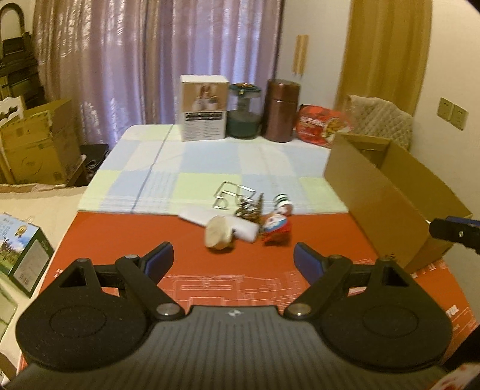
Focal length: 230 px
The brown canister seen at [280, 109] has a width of 10.7 centimeters.
